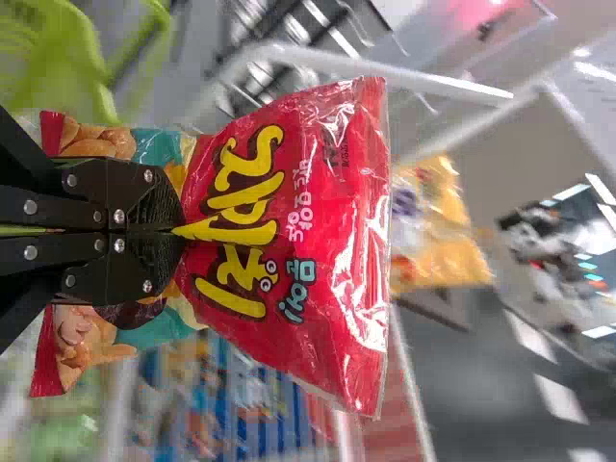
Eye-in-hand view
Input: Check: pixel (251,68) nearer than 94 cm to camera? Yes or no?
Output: Yes
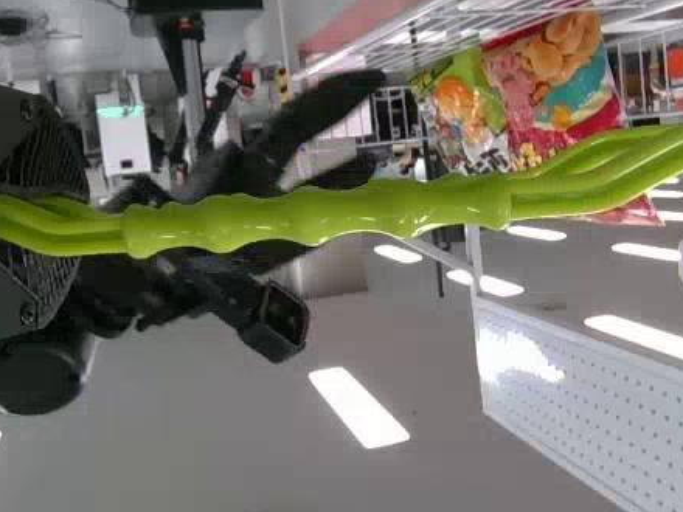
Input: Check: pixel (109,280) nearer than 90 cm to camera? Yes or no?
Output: Yes
